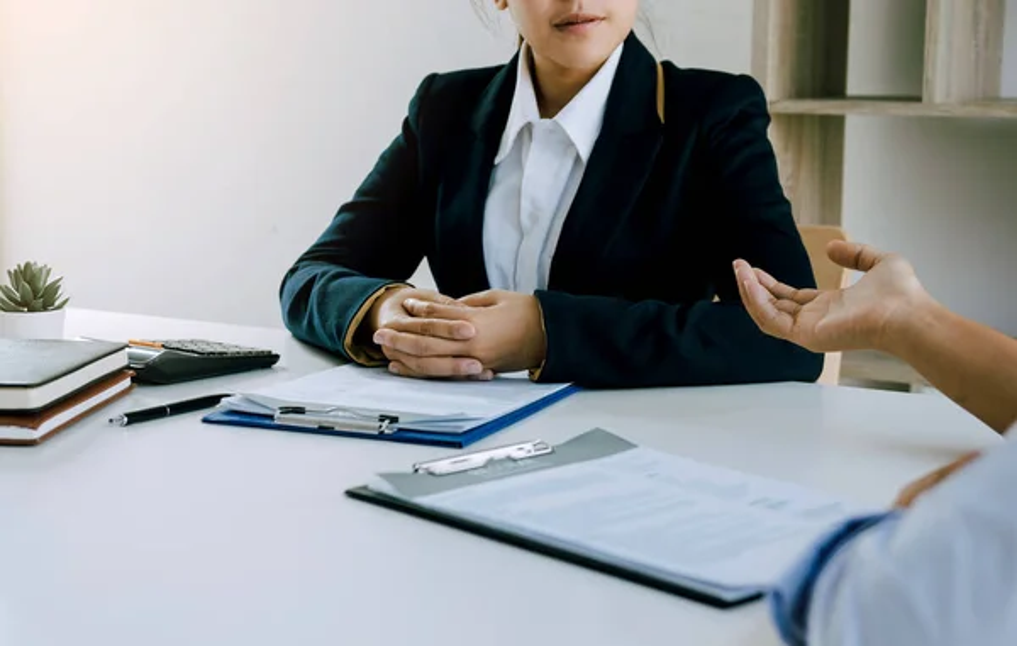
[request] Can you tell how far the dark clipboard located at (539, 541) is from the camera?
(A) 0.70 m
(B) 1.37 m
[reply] B
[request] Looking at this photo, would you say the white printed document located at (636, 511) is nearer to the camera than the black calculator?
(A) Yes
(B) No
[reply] A
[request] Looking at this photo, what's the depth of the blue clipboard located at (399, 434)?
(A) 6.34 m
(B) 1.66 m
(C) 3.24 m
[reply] B
